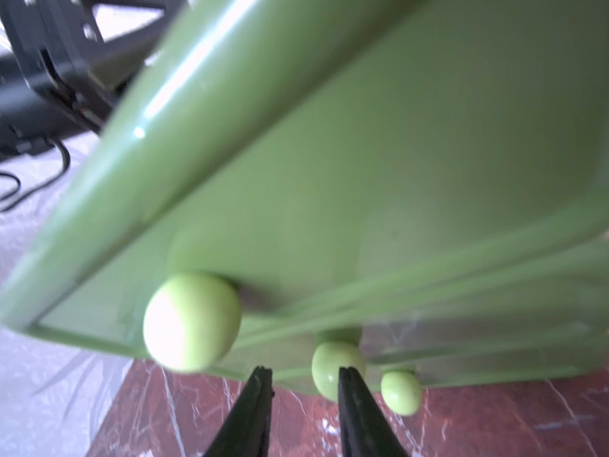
**Question:** Would you say the spot at x=348, y=237 lies more than 3.6 cm from where the camera is? (Y/N)
**Answer:** Y.

**Question:** Would you say the spot at x=174, y=208 lies more than 2 cm from where the camera is? (Y/N)
**Answer:** Y.

**Question:** Would you say the spot at x=92, y=415 lies more than 30 cm from where the camera is? (Y/N)
**Answer:** Y.

